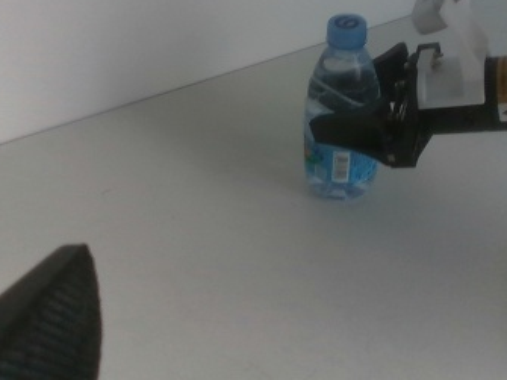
Input: Project the fingertip-to-bottle seen at [342, 87] vector onto the approach axis: how long is it? Give it in cm.
Output: 39.6cm.
Input: how much do we shift the wrist sideways to center the fingers on the bottle seen at [342, 87]
Give it in cm.
Output: Right: 3.7cm.
